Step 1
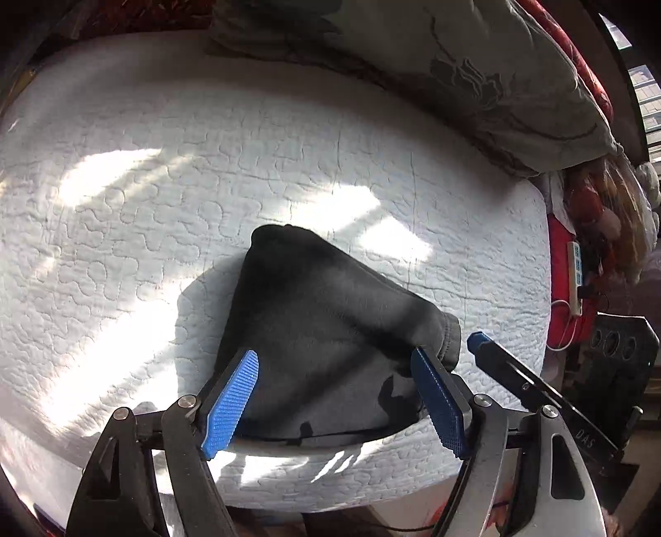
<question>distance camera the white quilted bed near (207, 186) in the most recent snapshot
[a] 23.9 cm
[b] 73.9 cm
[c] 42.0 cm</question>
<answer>[a]</answer>
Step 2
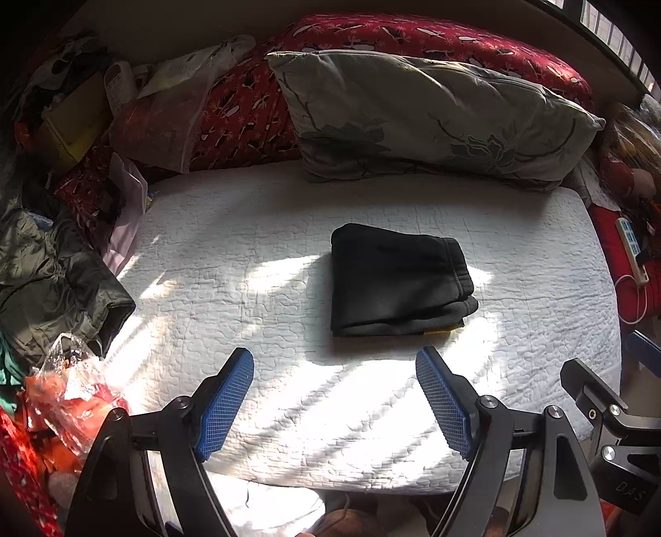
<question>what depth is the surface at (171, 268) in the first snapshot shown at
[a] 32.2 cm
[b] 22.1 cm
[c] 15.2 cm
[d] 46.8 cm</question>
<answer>[b]</answer>
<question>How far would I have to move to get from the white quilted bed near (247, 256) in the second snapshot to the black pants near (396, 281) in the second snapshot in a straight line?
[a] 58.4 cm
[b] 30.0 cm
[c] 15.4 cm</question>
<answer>[b]</answer>
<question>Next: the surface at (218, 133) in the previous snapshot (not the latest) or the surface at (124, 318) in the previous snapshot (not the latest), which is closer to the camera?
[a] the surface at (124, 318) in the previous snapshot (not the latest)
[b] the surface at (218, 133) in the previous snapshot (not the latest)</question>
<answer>[a]</answer>
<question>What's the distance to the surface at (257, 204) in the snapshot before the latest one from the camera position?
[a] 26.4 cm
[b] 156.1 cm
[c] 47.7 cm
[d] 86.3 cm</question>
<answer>[a]</answer>
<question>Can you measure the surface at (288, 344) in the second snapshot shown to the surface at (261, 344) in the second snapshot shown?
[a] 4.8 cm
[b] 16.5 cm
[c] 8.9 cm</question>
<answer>[a]</answer>
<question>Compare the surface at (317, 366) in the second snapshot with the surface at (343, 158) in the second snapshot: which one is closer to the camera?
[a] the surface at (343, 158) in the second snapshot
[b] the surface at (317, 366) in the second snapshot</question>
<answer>[b]</answer>
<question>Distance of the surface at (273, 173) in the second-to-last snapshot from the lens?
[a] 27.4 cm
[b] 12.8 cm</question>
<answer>[a]</answer>
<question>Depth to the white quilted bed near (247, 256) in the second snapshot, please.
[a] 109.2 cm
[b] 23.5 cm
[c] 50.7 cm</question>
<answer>[c]</answer>
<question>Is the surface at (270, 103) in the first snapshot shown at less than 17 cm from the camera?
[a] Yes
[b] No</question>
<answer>[b]</answer>
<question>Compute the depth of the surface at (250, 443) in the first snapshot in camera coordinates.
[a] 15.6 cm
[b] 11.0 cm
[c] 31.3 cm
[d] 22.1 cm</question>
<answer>[d]</answer>
